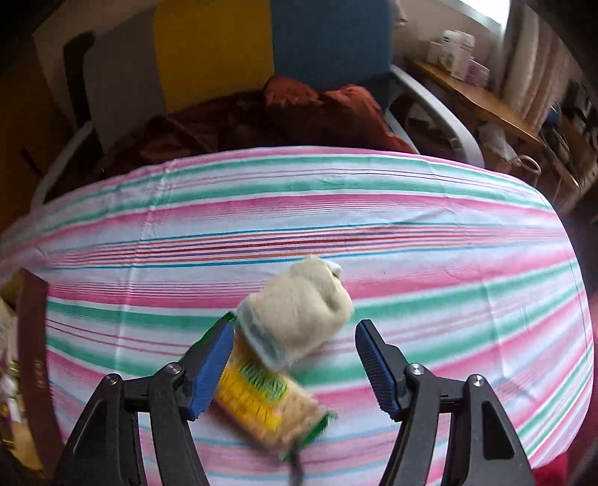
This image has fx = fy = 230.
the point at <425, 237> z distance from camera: 0.189 m
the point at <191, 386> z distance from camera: 0.065 m
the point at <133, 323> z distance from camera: 0.154 m
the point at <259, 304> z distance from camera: 0.129 m
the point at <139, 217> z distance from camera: 0.205 m
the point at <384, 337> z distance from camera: 0.151 m
